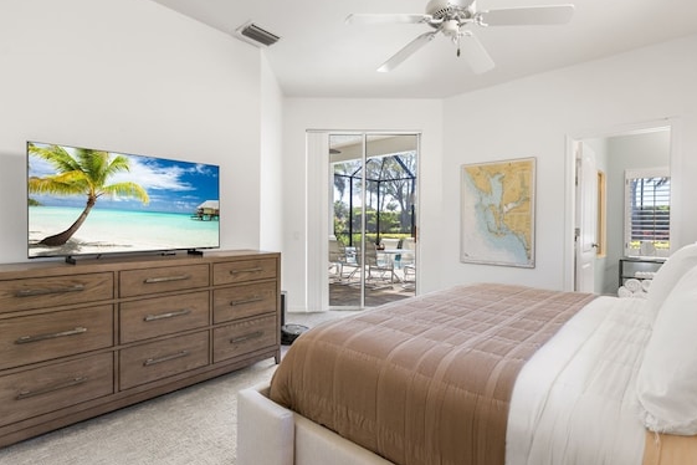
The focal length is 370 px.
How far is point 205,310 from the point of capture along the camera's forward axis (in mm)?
2598

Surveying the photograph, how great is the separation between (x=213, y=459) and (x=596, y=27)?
163 inches

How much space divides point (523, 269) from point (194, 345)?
138 inches

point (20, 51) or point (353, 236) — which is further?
point (353, 236)

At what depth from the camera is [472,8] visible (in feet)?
6.41

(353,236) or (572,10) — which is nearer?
(572,10)

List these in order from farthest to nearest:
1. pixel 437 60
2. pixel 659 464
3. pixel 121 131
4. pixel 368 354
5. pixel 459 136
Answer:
pixel 459 136
pixel 437 60
pixel 121 131
pixel 368 354
pixel 659 464

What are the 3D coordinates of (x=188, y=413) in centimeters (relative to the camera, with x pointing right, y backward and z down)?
(-99, -233, 112)

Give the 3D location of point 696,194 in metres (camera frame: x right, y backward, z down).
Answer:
(3.02, -3.15, -0.33)

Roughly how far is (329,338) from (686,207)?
11.6 feet

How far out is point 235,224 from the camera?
3.41 m

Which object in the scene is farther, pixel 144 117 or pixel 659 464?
pixel 144 117

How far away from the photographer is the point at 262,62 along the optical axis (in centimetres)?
365

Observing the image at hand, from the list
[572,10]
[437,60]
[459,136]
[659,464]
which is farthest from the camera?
[459,136]

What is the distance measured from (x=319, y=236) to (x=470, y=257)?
1.98 metres

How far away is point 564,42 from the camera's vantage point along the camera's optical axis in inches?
130

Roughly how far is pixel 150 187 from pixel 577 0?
334cm

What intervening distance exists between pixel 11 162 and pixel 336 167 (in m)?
3.57

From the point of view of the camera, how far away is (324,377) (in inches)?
56.3

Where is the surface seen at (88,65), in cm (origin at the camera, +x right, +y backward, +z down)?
(-177, -254, -114)

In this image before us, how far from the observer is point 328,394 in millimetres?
1412

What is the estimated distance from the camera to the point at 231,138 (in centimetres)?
340

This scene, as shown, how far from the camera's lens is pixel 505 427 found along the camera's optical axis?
1.00 m
